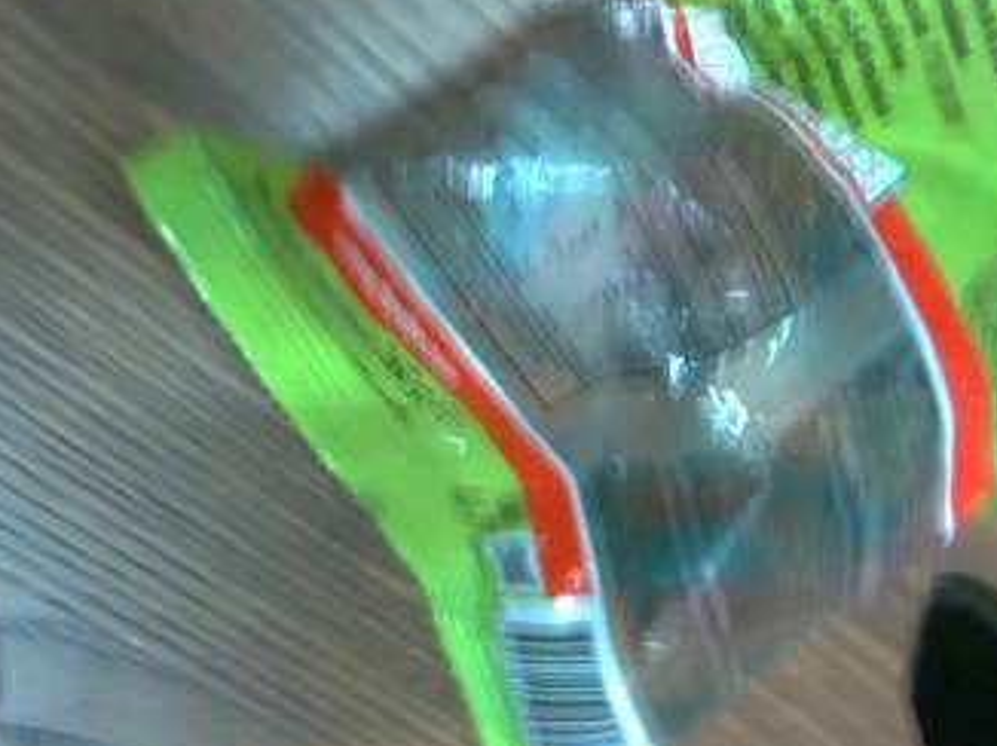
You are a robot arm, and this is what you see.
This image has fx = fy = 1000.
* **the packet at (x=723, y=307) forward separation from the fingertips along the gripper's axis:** 74 millimeters
